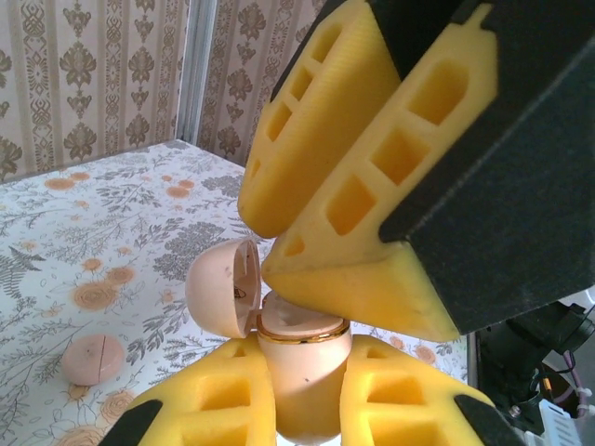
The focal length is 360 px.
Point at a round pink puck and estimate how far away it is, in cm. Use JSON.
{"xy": [94, 358], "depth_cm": 32.3}
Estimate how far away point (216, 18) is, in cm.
79.6
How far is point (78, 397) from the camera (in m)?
0.310
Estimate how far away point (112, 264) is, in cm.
45.7
